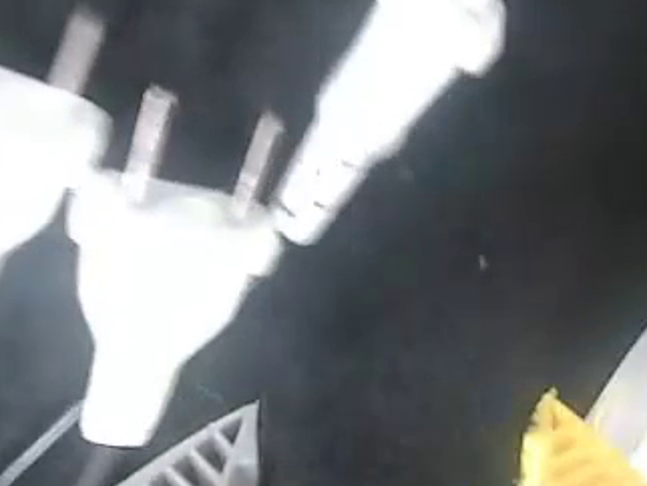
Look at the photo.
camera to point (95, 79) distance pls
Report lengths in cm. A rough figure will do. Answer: ~12 cm
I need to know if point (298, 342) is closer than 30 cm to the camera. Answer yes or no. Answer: yes
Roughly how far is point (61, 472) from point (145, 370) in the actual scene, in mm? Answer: ~31 mm
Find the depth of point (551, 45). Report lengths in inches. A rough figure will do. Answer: ~5 in
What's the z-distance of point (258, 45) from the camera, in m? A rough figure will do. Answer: ~0.12 m
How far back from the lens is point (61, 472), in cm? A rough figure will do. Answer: ~14 cm
